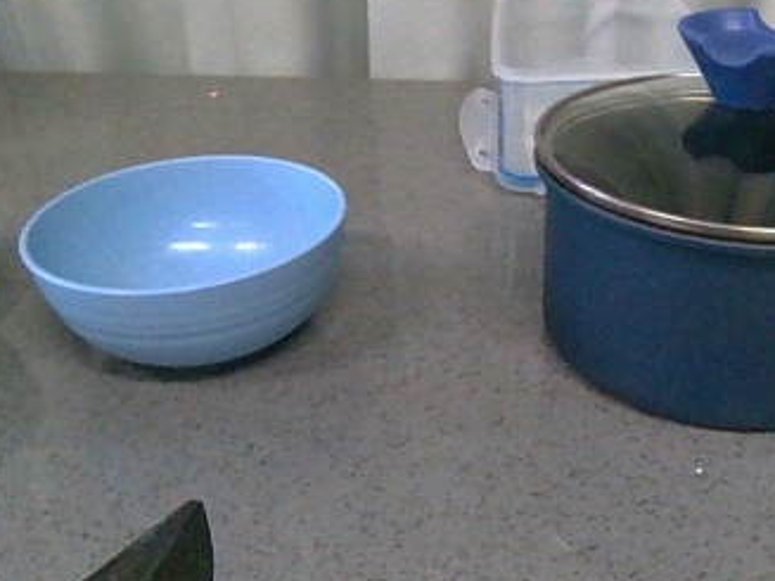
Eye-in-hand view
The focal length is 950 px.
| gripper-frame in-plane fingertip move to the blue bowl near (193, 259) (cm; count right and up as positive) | (-15.8, -13.5) |
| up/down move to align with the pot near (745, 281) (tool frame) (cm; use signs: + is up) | -8.1 |
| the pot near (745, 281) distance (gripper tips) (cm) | 23.8 |
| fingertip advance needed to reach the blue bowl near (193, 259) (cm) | 33.3 |
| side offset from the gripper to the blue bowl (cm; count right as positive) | -15.8 |
